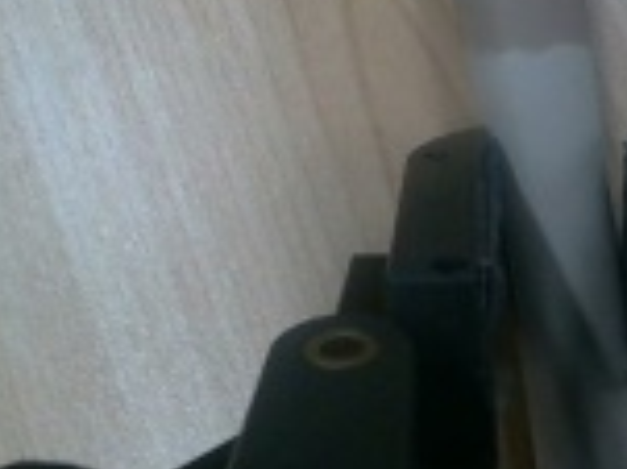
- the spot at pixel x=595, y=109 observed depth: 9.3 centimeters
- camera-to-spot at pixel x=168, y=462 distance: 11.2 centimeters
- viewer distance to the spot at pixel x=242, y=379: 11.2 centimeters
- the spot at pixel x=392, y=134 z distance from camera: 11.3 centimeters
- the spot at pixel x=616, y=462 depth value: 8.7 centimeters
